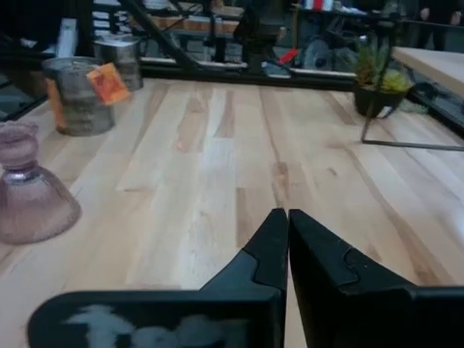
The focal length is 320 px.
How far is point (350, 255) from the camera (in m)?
0.071
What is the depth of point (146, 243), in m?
0.279
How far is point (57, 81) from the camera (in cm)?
39.9
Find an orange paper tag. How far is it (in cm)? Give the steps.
Pixel: (104, 77)
Endpoints: (96, 91), (120, 78)
Span in the image = √((120 − 96)² + (91 − 78)²) = 27 px
Physical span ≈ 3.5 cm
Distance from the camera = focal length × physical span / span in the image = 320 × 3.5 / 27 = 41.5 cm
